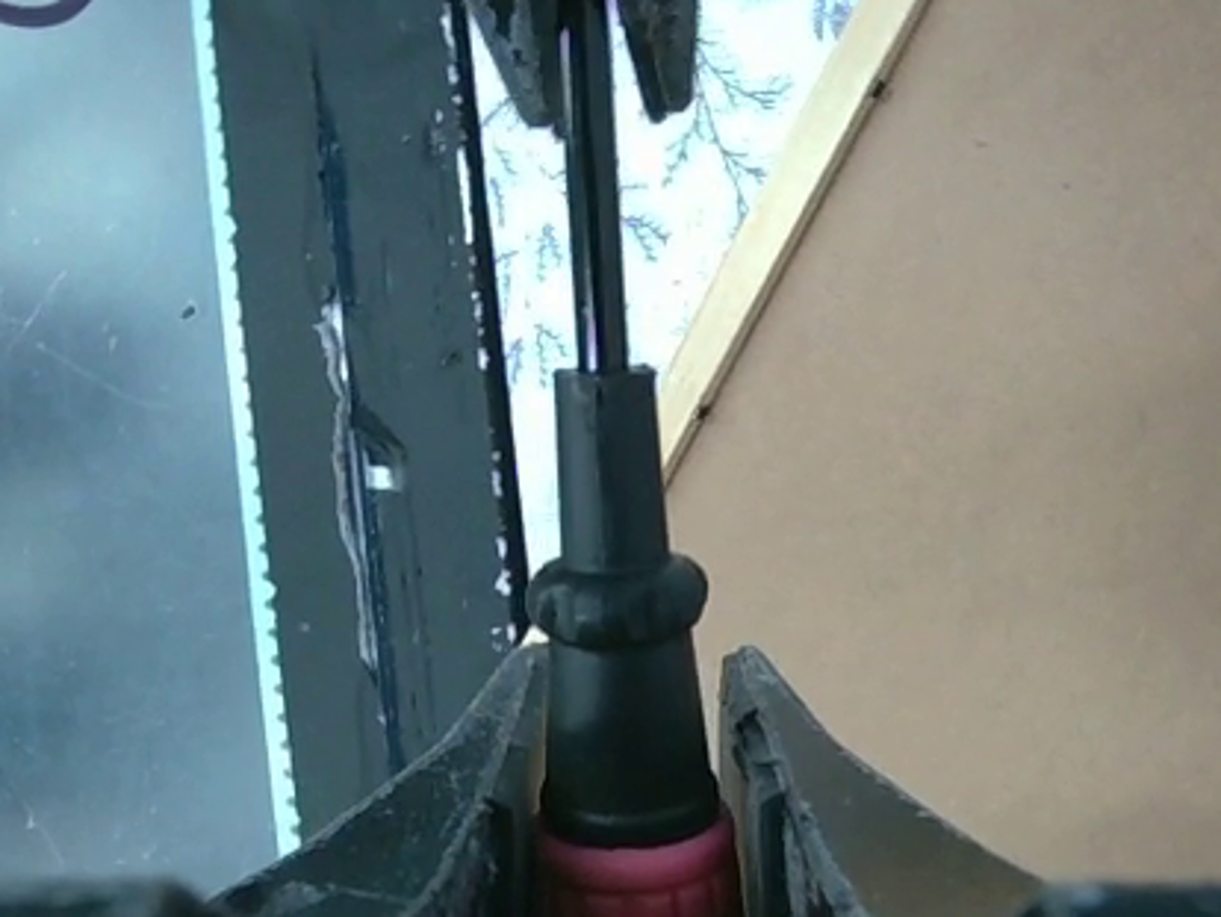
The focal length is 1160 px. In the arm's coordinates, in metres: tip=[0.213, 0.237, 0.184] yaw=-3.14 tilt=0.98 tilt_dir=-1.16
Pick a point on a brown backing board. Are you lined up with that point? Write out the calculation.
Brown backing board: pixel (1142, 473)
Spot straight below the gripper: (979, 593)
Gap right in the picture ~ 0.039 m
Gap up in the picture ~ 0.030 m
Picture right, in the arm's axes = (cos(yaw), sin(yaw)) = (cos(-3.14), sin(-3.14)) = (-1.000, -0.002)
Picture up, in the arm's axes = (-sin(yaw), cos(yaw)) = (0.002, -1.000)
Move = gap right * picture right + gap up * picture up = 0.039 * (-1.000, -0.002) + 0.030 * (0.002, -1.000) = (-0.039, -0.030) m
Goal = tip + move = (0.213, 0.237) + (-0.039, -0.030) = (0.174, 0.207) m
Length of the move = sqrt((-0.039)**2 + (-0.030)**2) = 0.049 m
Lined up (within 0.02 m)? 0.049 >= 0.02, so no
